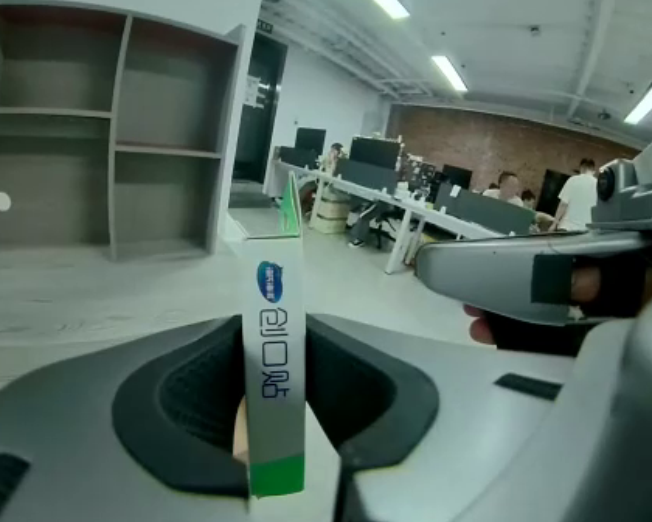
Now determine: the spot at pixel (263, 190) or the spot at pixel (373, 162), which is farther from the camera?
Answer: That's the spot at pixel (263, 190).
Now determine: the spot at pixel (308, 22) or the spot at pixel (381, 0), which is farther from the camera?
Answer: That's the spot at pixel (308, 22).
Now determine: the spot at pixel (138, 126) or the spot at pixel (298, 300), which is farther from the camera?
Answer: That's the spot at pixel (138, 126).
